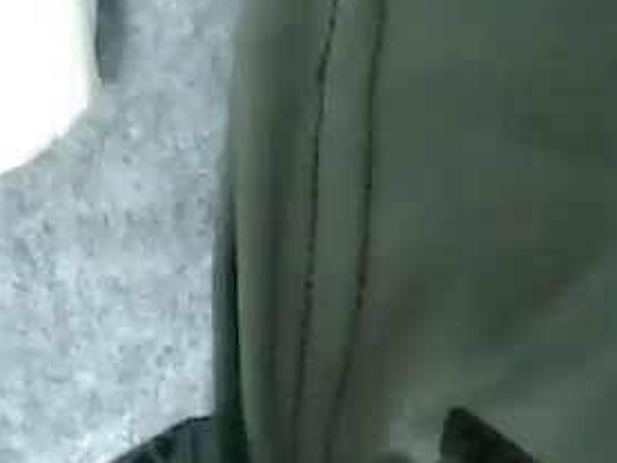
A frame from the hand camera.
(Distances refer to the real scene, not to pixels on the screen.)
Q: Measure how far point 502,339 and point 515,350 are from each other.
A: about 0.1 inches
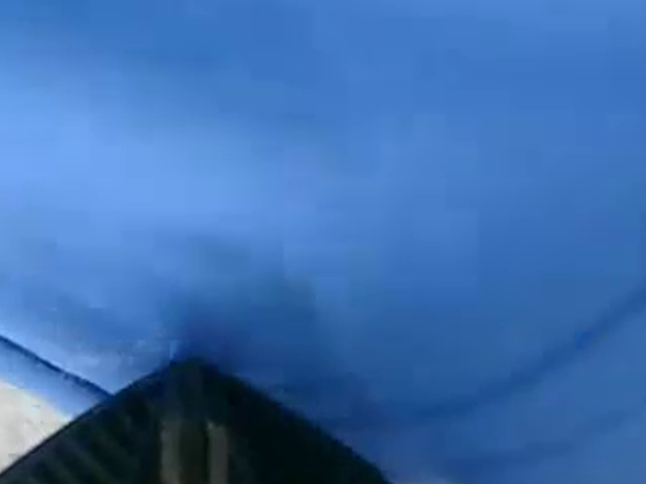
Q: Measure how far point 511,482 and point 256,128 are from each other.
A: about 2.6 inches
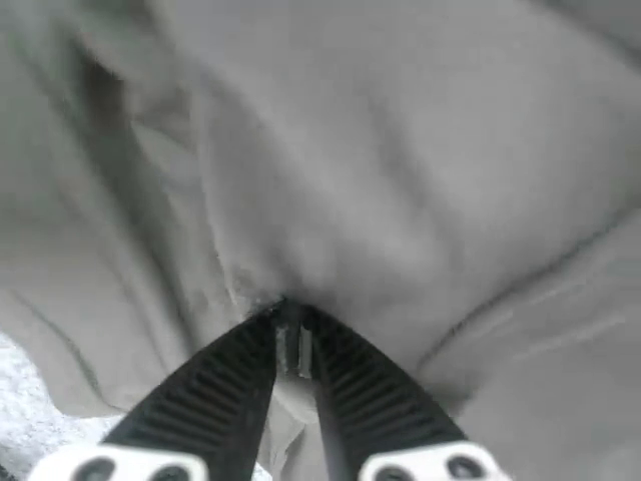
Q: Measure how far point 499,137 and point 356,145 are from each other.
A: about 1.3 inches
